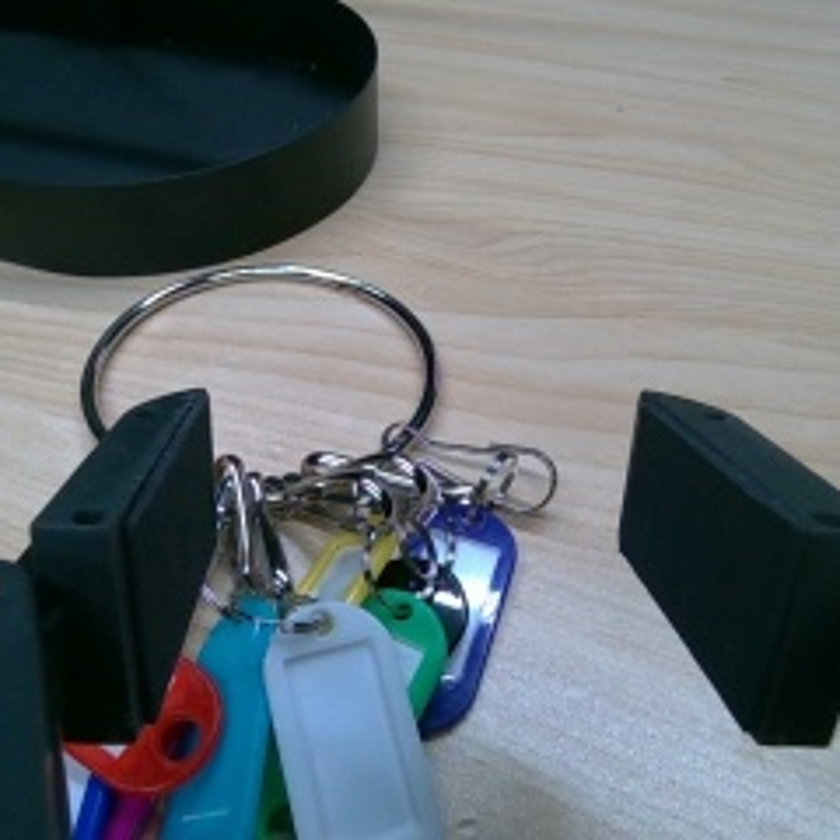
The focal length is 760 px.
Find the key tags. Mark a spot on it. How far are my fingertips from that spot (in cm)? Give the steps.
Where the fingertips would meet: pixel (418, 478), depth ~ 11.2 cm
Key tags: pixel (348, 691), depth ~ 11.9 cm
Ahead = object depth - fingertip depth = 11.9 - 11.2 = 0.7 cm
Right of the fingertips ~ -1.0 cm
Down from the fingertips ~ 3.4 cm
Total distance = sqrt(ahead**2 + right**2 + down**2) = sqrt(0.7**2 + (-1.0)**2 + 3.4**2) = 3.6 cm
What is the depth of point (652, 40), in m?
0.323
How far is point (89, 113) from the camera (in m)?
0.289
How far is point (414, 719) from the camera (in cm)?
11.9
